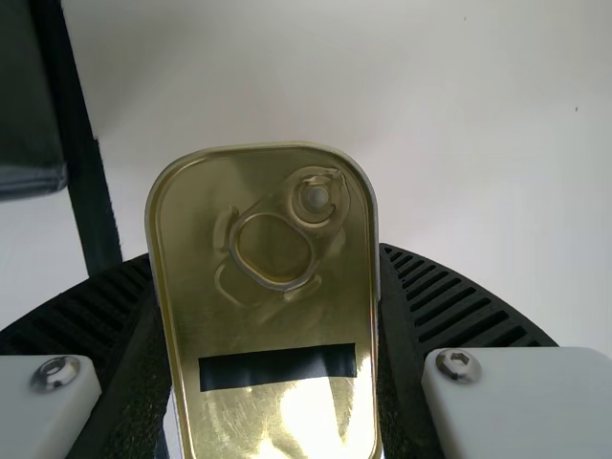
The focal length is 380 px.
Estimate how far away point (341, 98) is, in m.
0.197
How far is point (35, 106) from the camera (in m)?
0.169
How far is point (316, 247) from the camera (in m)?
0.091
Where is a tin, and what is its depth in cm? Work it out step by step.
Position in the image: (277, 325)
Opposite edges: (160, 304), (376, 300)
Size in pixels = sqrt((376 - 160)^2 + (304 - 300)^2) = 216 px
Actual size: about 5.2 cm
Distance from the camera = focal length * actual size / size in pixels = 380 * 5.2 / 216 = 9.1 cm
